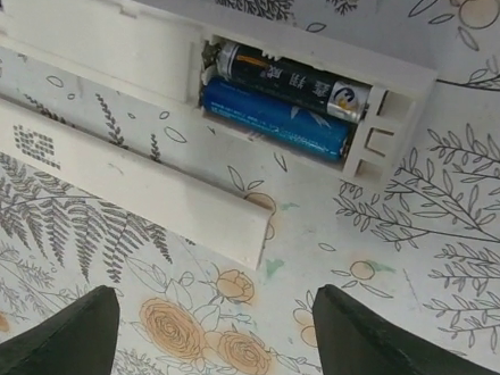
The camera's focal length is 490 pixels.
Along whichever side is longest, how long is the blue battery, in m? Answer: 0.043
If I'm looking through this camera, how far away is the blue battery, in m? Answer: 0.131
